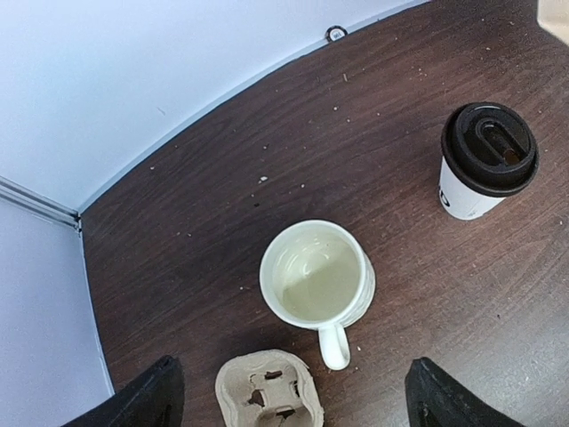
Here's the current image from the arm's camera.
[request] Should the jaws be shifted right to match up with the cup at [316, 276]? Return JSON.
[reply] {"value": true}
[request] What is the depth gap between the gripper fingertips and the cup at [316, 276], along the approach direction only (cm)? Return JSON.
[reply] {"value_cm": 20.2}
